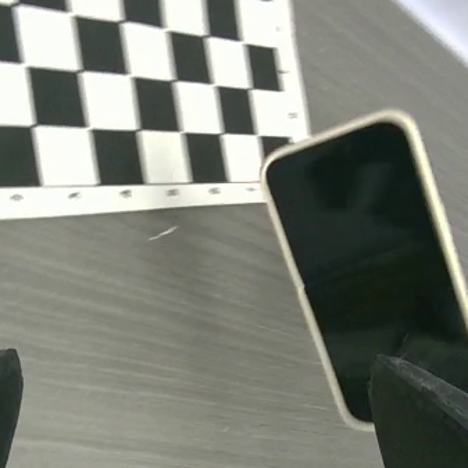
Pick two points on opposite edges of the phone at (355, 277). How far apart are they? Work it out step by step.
Physical span: about 7.5 cm
Edge pixels: (300, 297), (452, 244)
Span in the image = sqrt((452 - 300)^2 + (297 - 244)^2) = 161 px
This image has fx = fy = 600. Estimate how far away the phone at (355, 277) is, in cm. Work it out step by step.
Distance = focal length * physical span / span in the image = 600 * 7.5 / 161 = 28.0 cm
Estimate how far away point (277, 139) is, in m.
0.486
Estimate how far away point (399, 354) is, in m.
0.289
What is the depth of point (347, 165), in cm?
27.5
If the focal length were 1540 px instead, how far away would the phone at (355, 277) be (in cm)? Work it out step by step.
Distance = focal length * physical span / span in the image = 1540 * 7.5 / 161 = 71.7 cm
